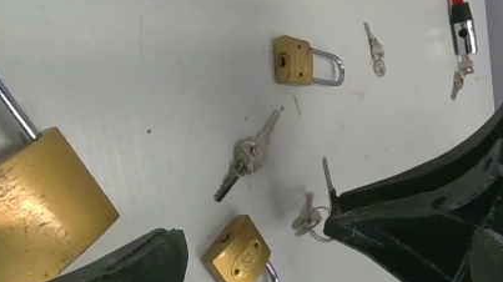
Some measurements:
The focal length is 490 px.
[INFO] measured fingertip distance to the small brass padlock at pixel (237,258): 0.13 m
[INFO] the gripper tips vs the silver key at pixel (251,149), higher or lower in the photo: Lower
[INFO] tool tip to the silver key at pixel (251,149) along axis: 0.12 m
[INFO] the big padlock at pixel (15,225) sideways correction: Left: 0.11 m
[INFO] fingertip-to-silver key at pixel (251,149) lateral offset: Left: 0.05 m
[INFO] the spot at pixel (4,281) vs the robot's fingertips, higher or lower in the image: Lower
